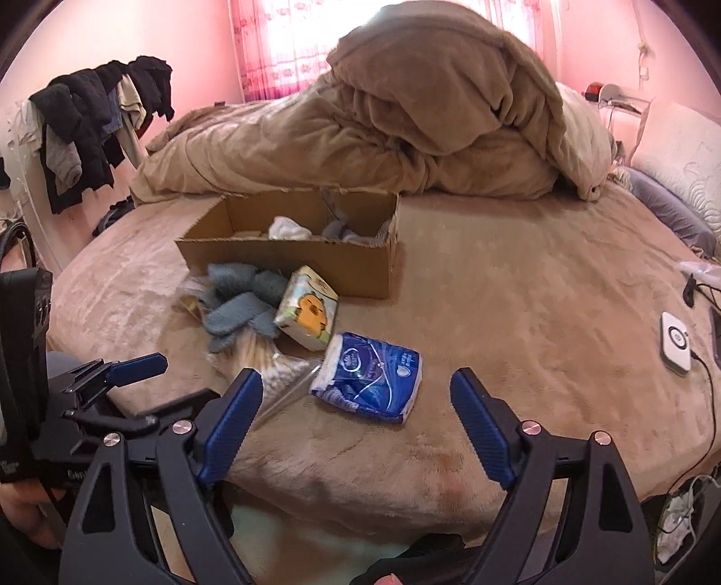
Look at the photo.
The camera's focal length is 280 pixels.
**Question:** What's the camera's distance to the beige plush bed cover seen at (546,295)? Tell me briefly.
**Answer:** The camera is 10.3 in from the beige plush bed cover seen at (546,295).

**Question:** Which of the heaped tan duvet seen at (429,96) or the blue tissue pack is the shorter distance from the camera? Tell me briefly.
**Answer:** The closer one is the blue tissue pack.

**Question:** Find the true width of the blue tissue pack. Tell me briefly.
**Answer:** 2.9 in wide.

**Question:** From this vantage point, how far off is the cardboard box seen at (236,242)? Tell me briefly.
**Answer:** Roughly 10.2 in.

